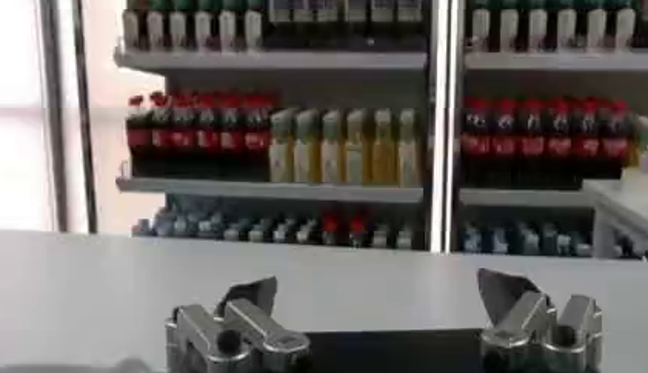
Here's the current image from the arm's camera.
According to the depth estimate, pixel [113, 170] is 226 centimetres from the camera.
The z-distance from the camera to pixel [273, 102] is 161 centimetres.
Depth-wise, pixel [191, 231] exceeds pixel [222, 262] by 92 centimetres.
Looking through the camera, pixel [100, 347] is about 42 centimetres away.
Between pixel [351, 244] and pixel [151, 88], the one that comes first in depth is pixel [351, 244].
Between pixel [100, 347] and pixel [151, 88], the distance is 187 centimetres.
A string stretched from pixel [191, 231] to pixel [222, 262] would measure 96 centimetres.
